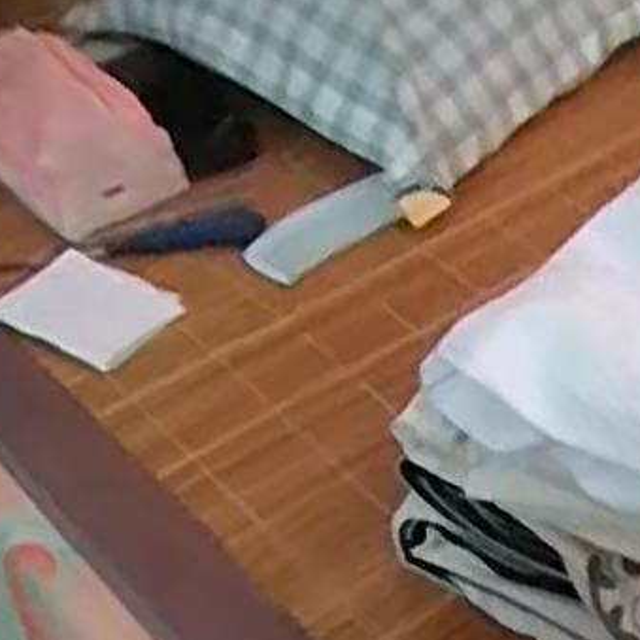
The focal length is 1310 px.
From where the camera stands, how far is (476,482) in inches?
22.26

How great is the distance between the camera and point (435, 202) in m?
0.847

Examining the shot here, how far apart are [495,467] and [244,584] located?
146mm

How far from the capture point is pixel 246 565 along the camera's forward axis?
2.095 ft

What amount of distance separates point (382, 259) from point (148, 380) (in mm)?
174

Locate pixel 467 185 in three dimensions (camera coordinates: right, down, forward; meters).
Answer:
(0.097, -0.089, 0.861)

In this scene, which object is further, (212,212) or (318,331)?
(212,212)

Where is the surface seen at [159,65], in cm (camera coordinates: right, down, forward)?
(-11.8, -18.9, 97.7)

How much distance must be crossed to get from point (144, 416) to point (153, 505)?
65 mm

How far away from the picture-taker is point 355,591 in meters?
0.613

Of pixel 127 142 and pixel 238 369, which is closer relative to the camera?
pixel 238 369

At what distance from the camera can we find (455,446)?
22.04 inches

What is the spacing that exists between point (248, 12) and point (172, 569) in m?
0.435

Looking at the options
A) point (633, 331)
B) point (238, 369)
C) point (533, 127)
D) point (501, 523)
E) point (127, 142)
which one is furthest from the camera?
point (533, 127)

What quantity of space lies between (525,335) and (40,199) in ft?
1.234

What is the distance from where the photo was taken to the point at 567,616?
1.889ft

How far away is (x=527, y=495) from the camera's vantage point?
555mm

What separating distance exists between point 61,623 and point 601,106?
1.693ft

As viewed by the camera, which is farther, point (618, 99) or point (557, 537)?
point (618, 99)

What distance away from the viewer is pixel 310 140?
35.30 inches

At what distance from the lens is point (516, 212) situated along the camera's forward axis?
85.0 centimetres

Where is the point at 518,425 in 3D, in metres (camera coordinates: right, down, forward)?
(0.079, 0.042, 0.519)

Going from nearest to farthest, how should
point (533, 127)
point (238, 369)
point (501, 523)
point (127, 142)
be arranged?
point (501, 523) → point (238, 369) → point (127, 142) → point (533, 127)
